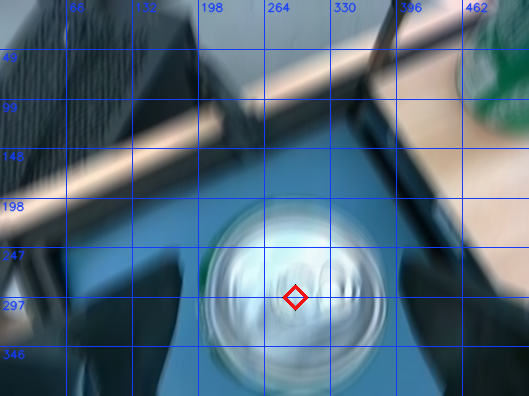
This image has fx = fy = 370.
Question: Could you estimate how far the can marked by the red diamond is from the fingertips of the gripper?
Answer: approx. 0.7 centimeters

